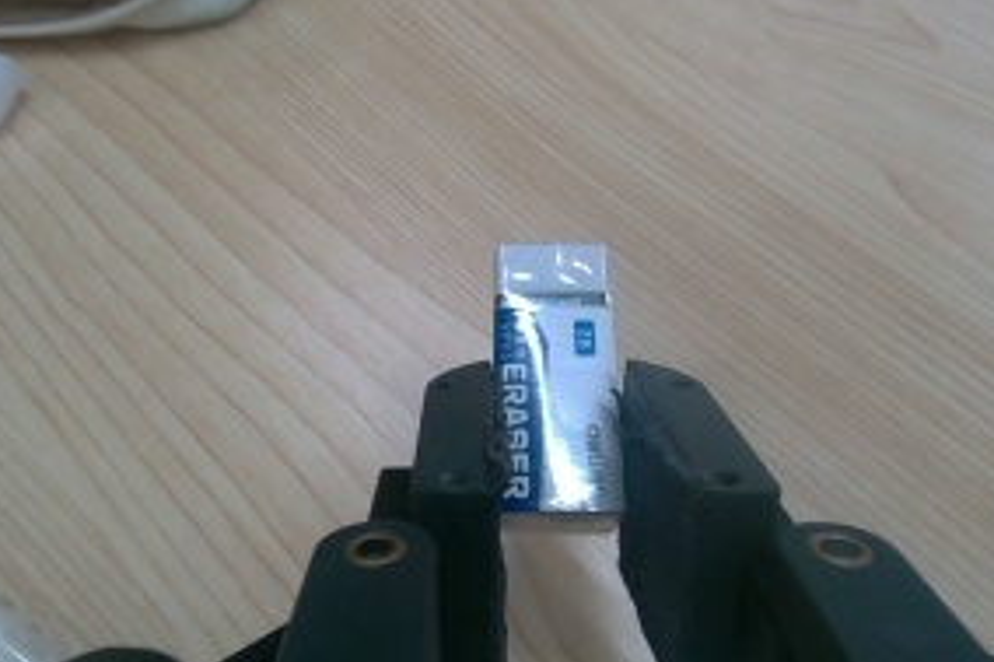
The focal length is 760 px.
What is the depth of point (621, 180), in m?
0.19
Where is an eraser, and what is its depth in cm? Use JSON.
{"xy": [558, 397], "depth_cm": 9.2}
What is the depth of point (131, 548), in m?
0.15
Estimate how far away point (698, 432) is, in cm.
8.2
